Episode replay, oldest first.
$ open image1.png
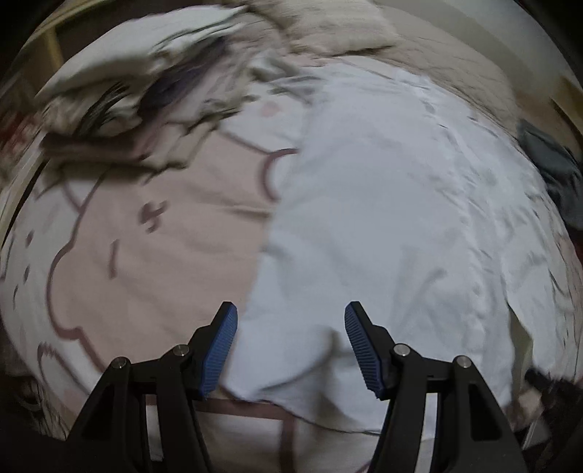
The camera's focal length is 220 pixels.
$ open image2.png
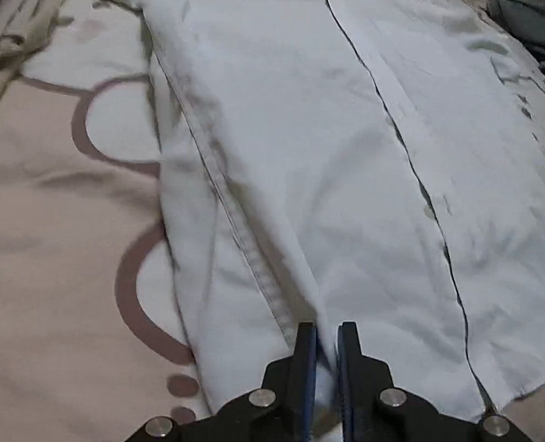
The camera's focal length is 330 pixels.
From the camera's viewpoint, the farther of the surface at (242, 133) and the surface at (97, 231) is the surface at (242, 133).
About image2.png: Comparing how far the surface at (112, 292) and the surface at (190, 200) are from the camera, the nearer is the surface at (112, 292).
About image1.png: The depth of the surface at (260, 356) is 0.144 m.
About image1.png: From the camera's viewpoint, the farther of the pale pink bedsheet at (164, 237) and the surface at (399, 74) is the surface at (399, 74).
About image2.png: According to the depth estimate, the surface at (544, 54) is 0.546 m from the camera.
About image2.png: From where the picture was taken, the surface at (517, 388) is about 0.172 m away.
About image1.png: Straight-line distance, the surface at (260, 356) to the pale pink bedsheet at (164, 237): 0.128 m.
